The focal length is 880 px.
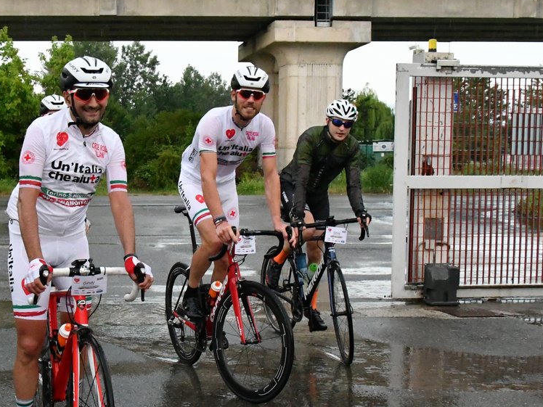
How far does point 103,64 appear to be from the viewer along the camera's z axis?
434 centimetres

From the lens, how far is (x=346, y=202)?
959 inches

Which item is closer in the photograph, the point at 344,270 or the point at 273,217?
the point at 273,217

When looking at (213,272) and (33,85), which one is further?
(33,85)

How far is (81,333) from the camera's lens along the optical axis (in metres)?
4.12

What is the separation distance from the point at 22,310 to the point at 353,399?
249 centimetres

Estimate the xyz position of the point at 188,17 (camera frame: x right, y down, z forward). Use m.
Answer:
(-3.06, -6.86, 32.43)

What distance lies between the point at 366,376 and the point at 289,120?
1107 inches

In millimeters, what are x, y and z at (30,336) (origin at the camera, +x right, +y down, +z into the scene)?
(-1222, 678, 4365)

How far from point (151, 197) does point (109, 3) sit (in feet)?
27.6

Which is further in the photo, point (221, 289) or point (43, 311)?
point (221, 289)

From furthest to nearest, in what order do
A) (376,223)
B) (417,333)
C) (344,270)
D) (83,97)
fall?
(376,223) → (344,270) → (417,333) → (83,97)

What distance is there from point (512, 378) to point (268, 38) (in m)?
28.2

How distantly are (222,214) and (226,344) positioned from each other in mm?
890

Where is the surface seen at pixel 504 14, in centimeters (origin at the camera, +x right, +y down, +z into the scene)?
(848, -692, 3374)

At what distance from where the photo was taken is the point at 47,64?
31.7 metres

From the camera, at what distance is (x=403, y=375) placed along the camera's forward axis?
6558mm

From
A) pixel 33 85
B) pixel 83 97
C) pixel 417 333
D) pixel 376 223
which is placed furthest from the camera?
pixel 33 85

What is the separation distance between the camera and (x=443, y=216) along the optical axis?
9509mm

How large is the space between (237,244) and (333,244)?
138cm

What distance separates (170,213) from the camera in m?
20.1

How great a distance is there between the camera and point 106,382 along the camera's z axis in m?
3.83

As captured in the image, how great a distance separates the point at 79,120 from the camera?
4345mm
